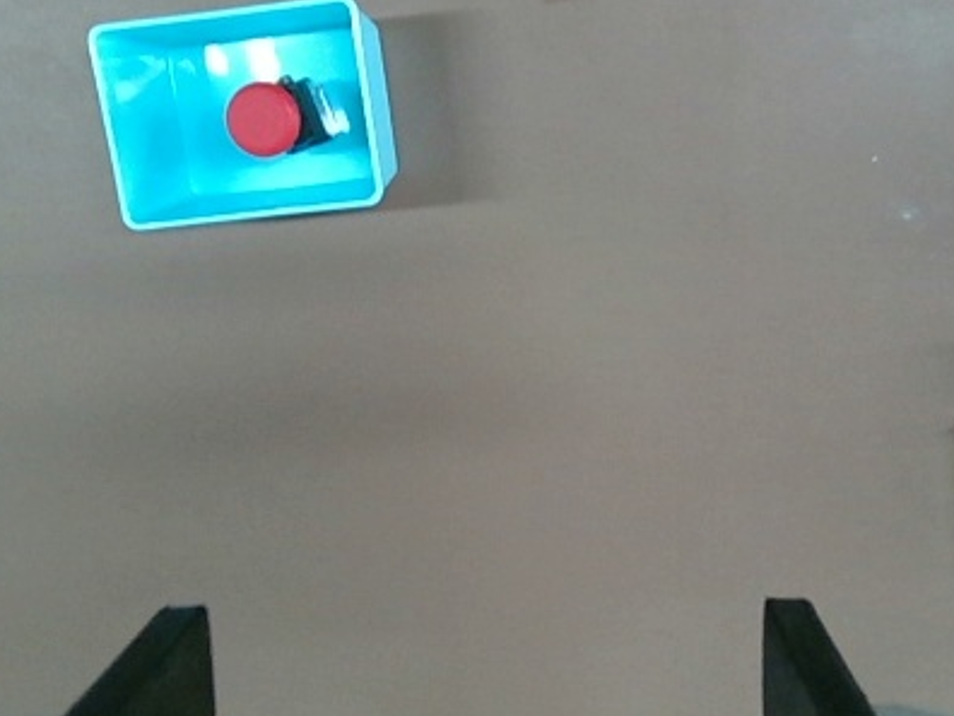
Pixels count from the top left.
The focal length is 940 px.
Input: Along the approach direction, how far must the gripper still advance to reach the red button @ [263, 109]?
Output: 32.2 centimeters
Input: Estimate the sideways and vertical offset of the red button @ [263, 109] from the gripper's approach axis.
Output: left by 13.7 centimeters; up by 11.7 centimeters
